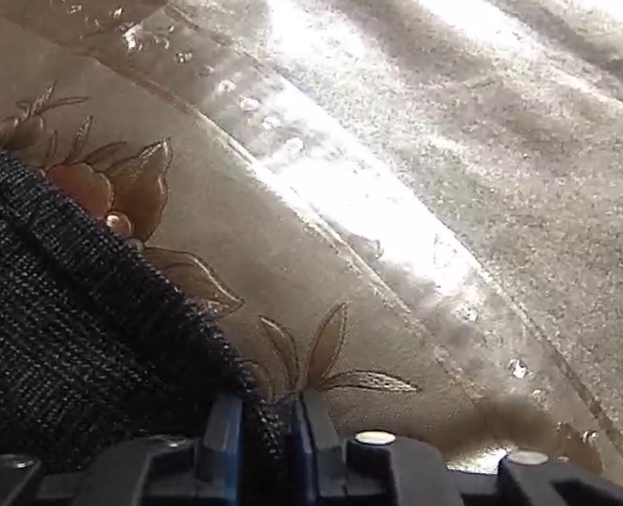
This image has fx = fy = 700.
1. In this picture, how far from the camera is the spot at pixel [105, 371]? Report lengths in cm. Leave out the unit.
16
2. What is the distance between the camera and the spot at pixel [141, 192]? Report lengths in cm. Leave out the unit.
20
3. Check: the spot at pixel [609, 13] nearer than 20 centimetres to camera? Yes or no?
No
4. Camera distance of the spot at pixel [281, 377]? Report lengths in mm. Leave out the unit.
171
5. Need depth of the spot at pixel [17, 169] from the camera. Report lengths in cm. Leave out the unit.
19
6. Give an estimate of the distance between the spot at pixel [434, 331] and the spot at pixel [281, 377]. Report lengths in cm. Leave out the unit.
4
